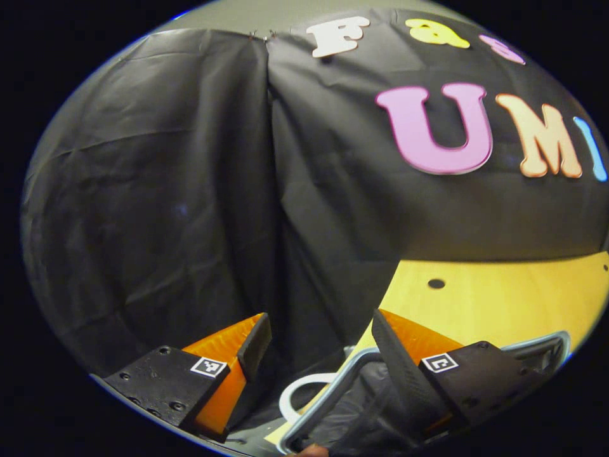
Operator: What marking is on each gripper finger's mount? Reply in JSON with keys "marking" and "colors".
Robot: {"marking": "square fiducial tag", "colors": ["black", "white"]}
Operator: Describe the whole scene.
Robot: A wide, round fisheye view shows an open two-fingered gripper with orange and black fingers in front of black cloth. Colorful letters are fixed to the cloth at the upper right, including a large purple U. Below them are a yellowish board with a dark hole, a grey-rimmed object with a dark interior, and a white curved handle-like piece.
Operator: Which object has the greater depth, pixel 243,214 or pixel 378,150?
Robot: pixel 243,214
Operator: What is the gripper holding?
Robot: Nothing, it looks empty
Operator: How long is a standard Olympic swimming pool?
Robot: An Olympic swimming pool is 50 metres long.
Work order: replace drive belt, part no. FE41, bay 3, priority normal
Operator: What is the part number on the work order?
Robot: FE41
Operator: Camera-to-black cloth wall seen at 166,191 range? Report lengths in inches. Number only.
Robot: 17
